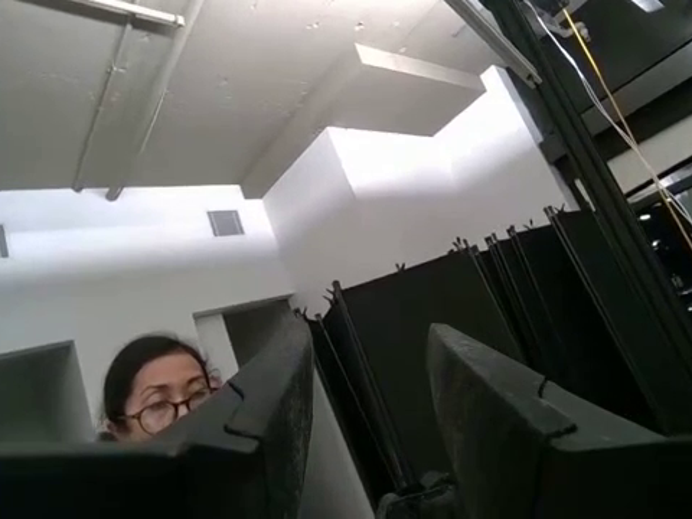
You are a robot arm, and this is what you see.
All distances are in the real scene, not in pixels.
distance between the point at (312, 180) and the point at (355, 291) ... 1.28 meters
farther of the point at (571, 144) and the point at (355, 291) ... the point at (355, 291)
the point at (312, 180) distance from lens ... 3.62 meters
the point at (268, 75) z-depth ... 2.91 meters
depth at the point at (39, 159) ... 2.74 meters
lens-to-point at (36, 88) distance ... 2.27 meters
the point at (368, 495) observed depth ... 2.72 meters
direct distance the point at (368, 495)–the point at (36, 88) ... 2.85 meters
